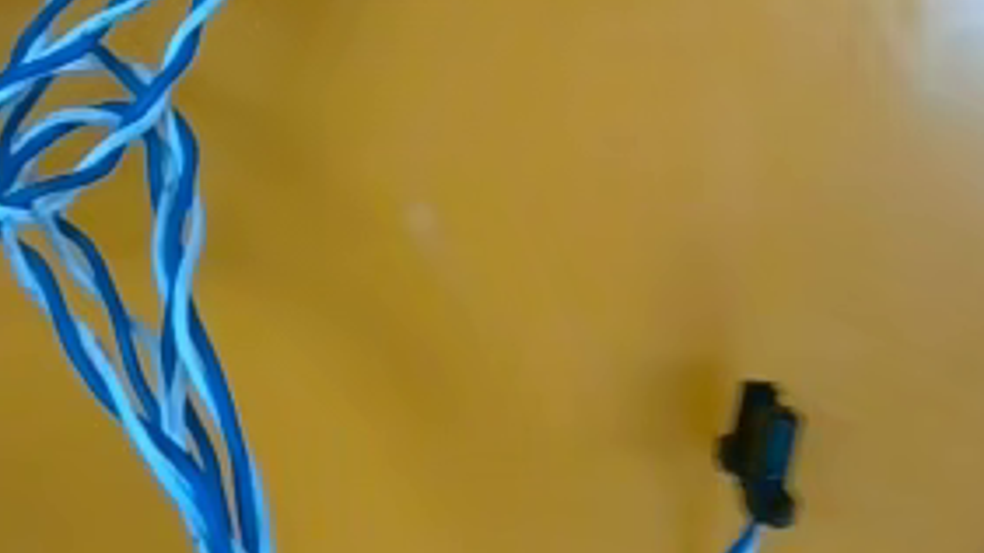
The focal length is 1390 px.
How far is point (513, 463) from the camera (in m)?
0.140
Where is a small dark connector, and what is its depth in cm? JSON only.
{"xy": [758, 449], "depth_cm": 12.8}
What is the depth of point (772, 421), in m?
0.128
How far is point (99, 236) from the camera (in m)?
0.136
